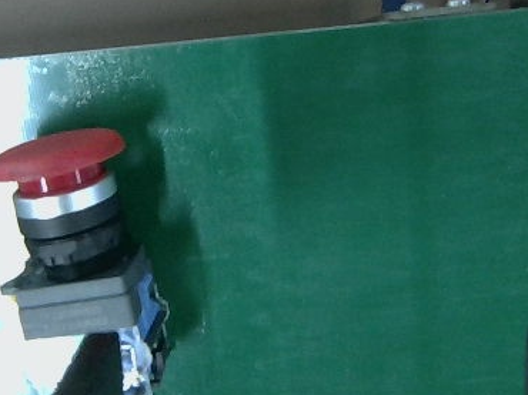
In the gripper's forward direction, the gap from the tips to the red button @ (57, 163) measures 3 cm.
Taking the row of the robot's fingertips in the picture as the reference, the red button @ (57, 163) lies above it.
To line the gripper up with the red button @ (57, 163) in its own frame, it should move 7 cm to the left and 4 cm up.
